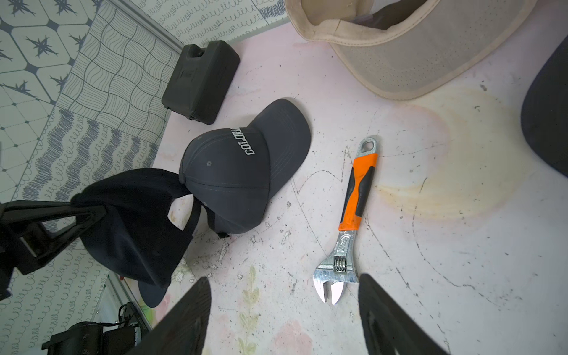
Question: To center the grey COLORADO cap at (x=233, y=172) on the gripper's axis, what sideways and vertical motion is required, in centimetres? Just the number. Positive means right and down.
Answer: -7.4, 4.3

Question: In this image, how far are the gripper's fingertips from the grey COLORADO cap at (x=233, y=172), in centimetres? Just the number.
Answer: 22.2

